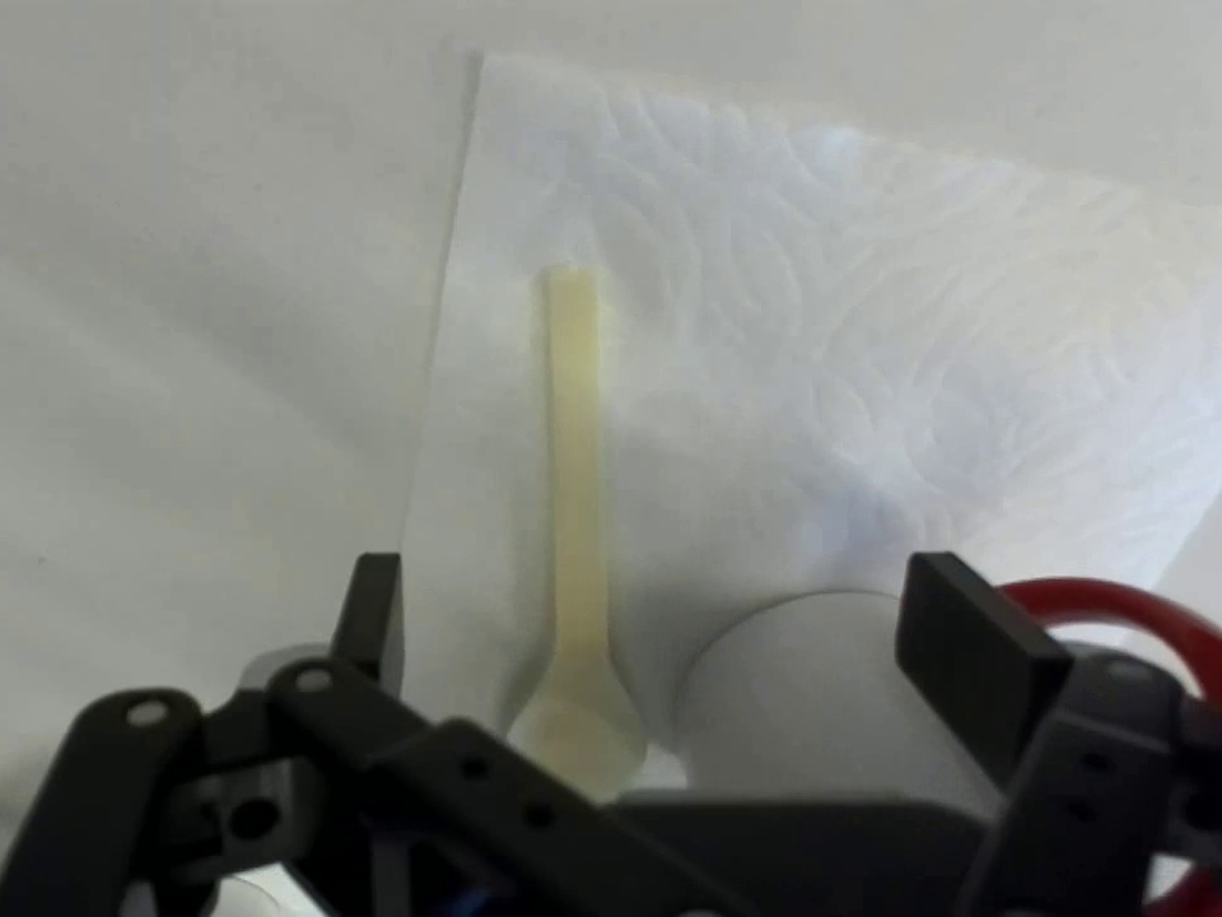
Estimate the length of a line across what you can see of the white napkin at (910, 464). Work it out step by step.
Actual size ≈ 17.4 cm
Opposite edges: (433, 378), (1199, 516)
Size in pixels = √((1199 − 433)² + (516 − 378)²) = 778 px
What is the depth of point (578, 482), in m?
0.206
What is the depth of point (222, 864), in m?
0.113
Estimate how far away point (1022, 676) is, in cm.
12.6
